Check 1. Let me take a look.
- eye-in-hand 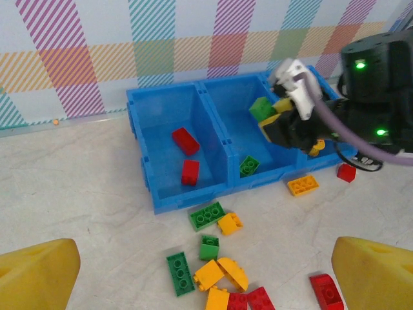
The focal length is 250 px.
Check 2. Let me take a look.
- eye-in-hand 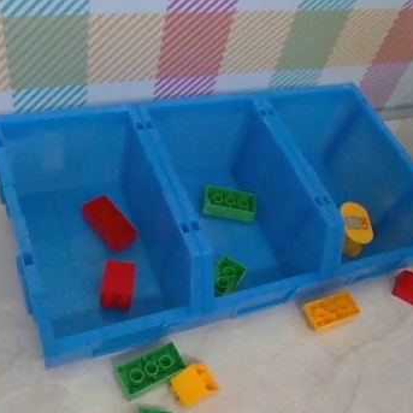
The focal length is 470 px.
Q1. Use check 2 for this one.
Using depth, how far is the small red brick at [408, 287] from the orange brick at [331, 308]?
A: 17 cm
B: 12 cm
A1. B

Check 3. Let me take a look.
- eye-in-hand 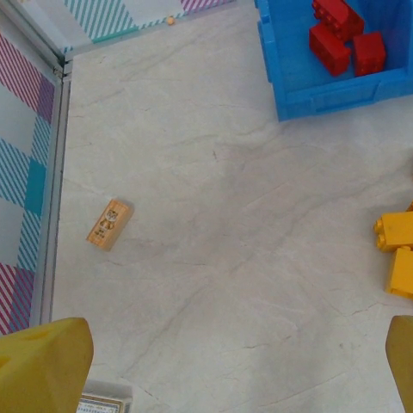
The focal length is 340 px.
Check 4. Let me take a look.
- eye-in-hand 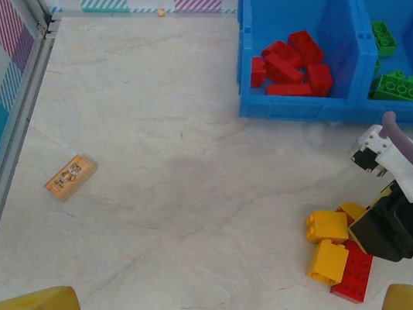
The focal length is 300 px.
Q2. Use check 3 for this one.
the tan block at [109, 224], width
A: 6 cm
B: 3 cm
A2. B

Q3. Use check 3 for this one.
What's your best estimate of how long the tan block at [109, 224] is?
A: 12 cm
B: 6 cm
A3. B

